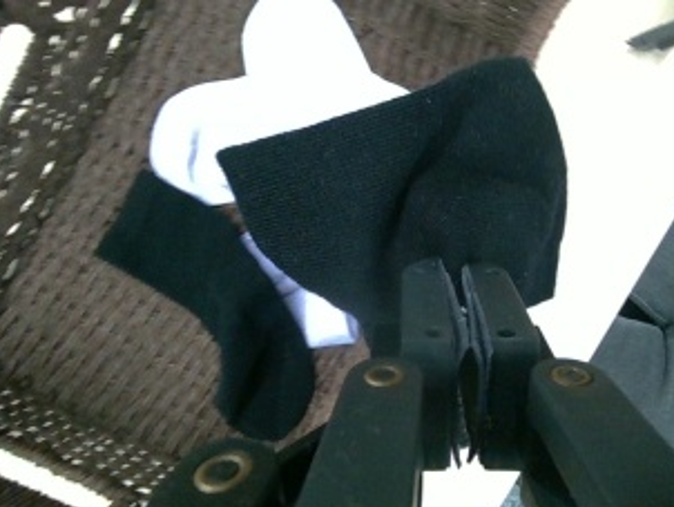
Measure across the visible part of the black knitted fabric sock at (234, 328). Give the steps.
Real span ≈ 19.8 cm
Endpoints: (129, 193), (302, 415)
Span in the image = √((302 − 129)² + (415 − 193)²) = 281 px
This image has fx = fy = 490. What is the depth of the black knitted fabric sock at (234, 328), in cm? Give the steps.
Distance = focal length × real span / span in the image = 490 × 19.8 / 281 = 34.5 cm
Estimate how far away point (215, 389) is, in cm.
35.6
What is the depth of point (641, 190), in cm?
36.5
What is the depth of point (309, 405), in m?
0.35
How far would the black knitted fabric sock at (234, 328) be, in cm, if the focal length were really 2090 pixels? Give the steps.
Distance = focal length × real span / span in the image = 2090 × 19.8 / 281 = 147.3 cm
